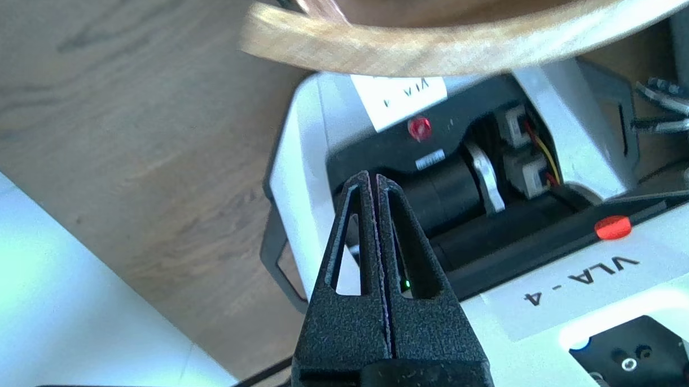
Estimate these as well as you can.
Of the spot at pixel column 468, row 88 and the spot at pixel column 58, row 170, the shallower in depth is the spot at pixel column 468, row 88.
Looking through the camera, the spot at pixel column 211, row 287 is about 88 cm away.
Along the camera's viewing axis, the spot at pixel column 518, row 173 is 60 cm out.
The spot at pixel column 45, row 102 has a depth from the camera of 68 cm.
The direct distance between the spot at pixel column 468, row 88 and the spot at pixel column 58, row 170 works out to 78 cm.
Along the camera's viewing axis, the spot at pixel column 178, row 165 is 75 cm out.
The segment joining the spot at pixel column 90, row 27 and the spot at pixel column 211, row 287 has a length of 58 cm.
